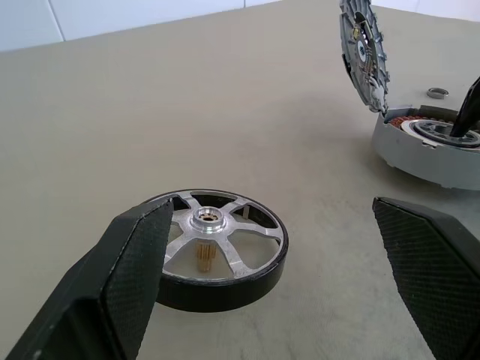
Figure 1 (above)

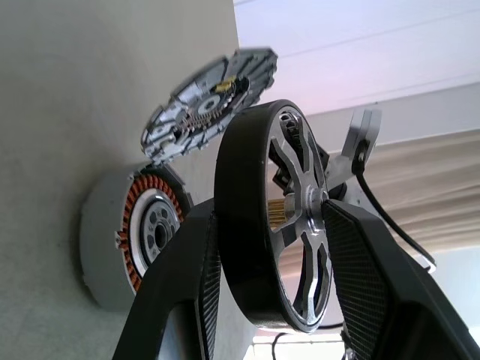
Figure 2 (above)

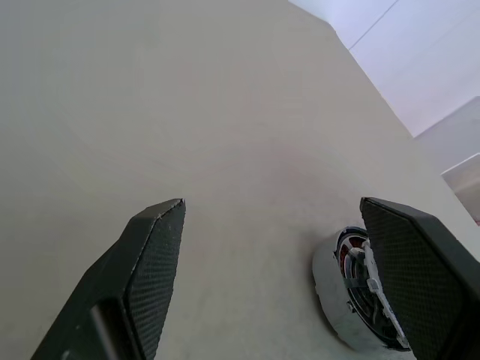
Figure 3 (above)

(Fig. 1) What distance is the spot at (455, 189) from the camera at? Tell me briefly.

The depth of the spot at (455, 189) is 20.8 cm.

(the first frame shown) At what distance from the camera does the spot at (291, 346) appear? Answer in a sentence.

Measured from the camera, the spot at (291, 346) is 13.0 cm away.

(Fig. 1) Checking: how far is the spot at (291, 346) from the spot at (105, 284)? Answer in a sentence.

The spot at (291, 346) and the spot at (105, 284) are 10.3 cm apart.

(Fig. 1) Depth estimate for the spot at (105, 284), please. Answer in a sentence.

The distance between the camera and the spot at (105, 284) comes out to 5.6 cm.

